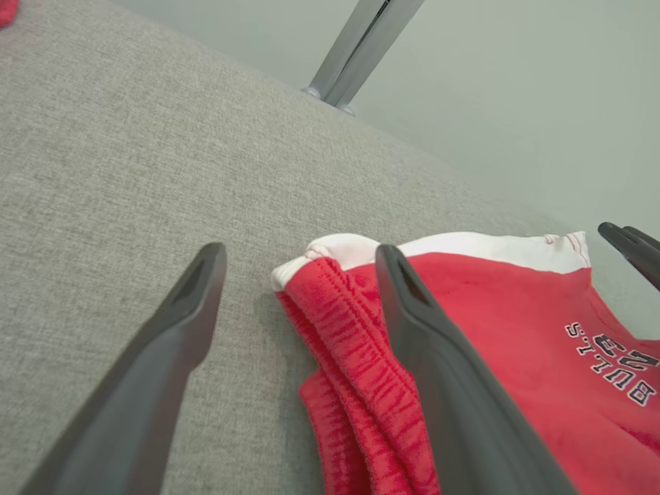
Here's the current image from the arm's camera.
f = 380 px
From this vantage point, how far off is the surface at (x=371, y=450)? A rough figure will do. Spell it out.

Twelve centimetres.

From this vantage point, how far off is the surface at (x=173, y=80)? A rough figure will do. Spell it out.

Twenty centimetres.

From this vantage point, how far off is the surface at (x=39, y=332)? A rough figure will do. Spell it out.

Ten centimetres.

From this vantage point, how far off is the surface at (x=434, y=128)? A rough figure will do. Spell it out.

Sixty-six centimetres.

From this vantage point, how far off is the surface at (x=233, y=62)? A rough figure will do. Spell it out.

Twenty-six centimetres.

